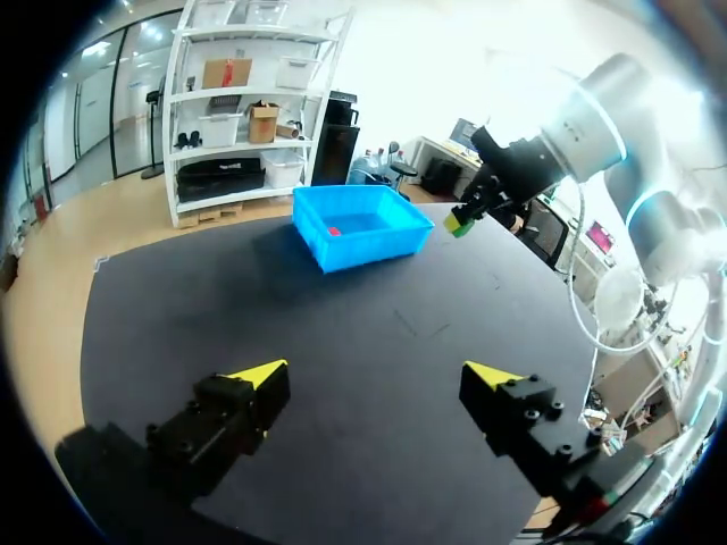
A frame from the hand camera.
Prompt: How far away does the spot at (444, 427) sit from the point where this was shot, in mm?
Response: Approx. 236 mm

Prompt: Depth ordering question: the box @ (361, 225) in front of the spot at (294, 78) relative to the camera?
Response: Yes

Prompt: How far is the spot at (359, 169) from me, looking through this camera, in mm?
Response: Approx. 2128 mm

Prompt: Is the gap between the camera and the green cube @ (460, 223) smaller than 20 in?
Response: Yes

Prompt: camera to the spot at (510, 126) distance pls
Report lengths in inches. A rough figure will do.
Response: Approx. 90 in

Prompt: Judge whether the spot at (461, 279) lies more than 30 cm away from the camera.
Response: Yes

